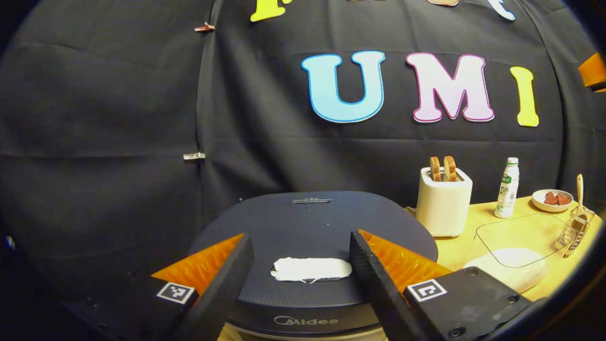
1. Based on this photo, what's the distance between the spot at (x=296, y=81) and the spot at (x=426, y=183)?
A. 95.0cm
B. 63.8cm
B.
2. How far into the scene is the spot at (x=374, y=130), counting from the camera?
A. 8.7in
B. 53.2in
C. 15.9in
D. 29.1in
D.
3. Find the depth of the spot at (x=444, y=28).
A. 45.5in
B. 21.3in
B.
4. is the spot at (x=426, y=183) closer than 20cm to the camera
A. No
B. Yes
A.
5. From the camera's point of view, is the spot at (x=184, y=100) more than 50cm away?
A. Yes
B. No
A.
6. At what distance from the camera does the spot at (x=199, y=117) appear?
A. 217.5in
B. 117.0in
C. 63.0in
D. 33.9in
D.
